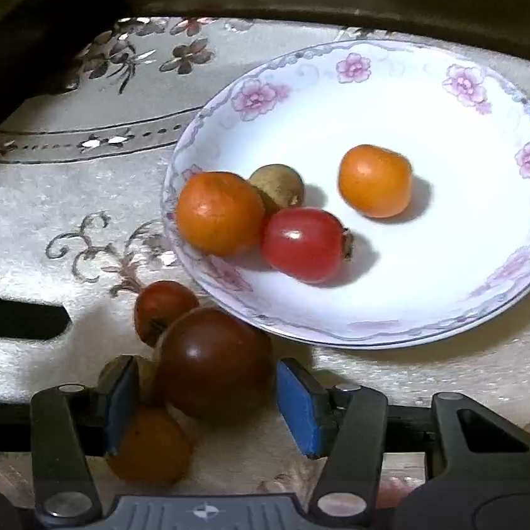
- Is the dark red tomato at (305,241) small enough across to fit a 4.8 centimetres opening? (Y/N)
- Y.
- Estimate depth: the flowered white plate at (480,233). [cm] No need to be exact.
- About 17 centimetres from the camera.
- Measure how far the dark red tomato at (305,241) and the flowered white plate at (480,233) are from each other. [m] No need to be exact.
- Best guess: 0.08 metres.
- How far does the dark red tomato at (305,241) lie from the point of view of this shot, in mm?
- Estimated at 172 millimetres.
